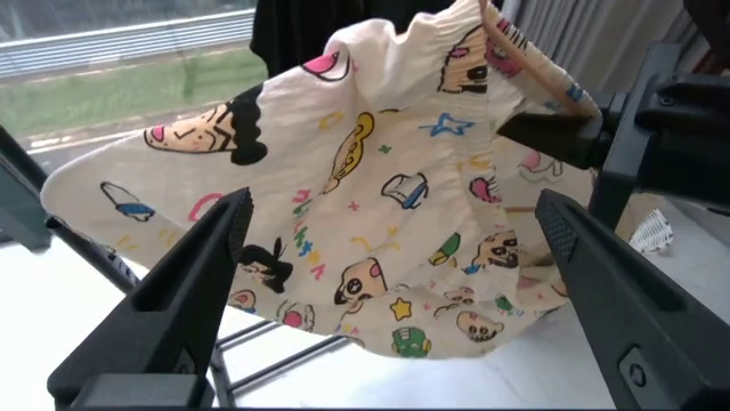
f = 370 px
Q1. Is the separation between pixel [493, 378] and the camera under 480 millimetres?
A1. Nope.

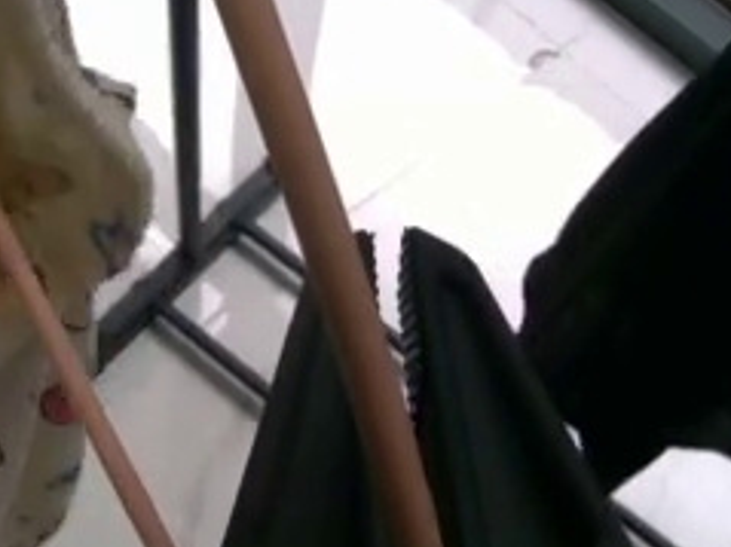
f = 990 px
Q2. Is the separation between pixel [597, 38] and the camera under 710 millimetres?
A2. Nope.

